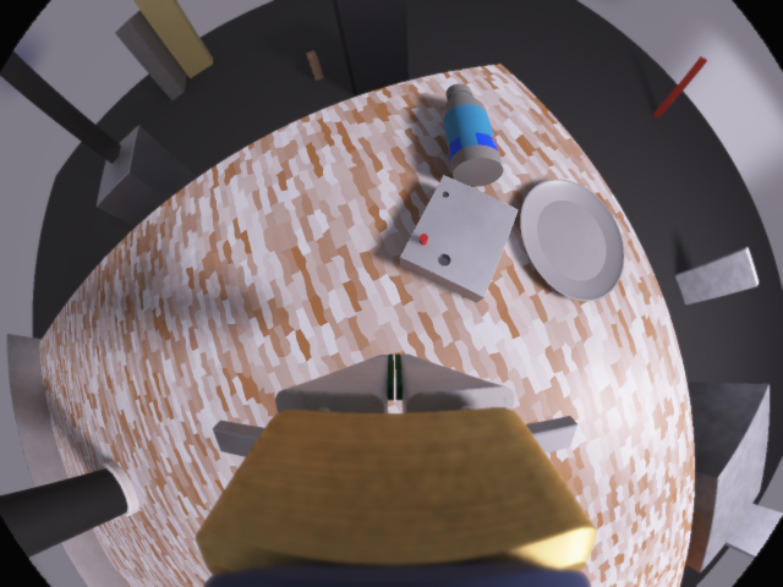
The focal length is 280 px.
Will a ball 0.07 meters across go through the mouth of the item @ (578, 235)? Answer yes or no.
yes
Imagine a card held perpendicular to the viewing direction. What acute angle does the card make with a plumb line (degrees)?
79
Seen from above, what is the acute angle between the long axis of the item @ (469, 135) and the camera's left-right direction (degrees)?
88
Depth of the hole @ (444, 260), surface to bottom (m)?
0.01
